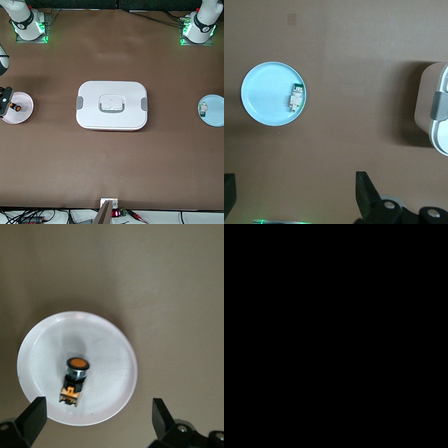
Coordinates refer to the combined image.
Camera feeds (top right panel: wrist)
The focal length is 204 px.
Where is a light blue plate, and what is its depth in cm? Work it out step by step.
Location: (263, 98)
Opposite edges: (241, 94), (305, 94)
Apparent size = 305 - 241 = 64 px
Physical size ≈ 18.6 cm
Depth = focal length × physical size / apparent size = 204 × 18.6 / 64 = 59.3 cm
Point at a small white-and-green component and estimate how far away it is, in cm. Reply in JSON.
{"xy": [296, 98], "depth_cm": 56.1}
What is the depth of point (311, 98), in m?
0.60
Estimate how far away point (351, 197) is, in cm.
65.8
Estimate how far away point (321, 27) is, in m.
0.56
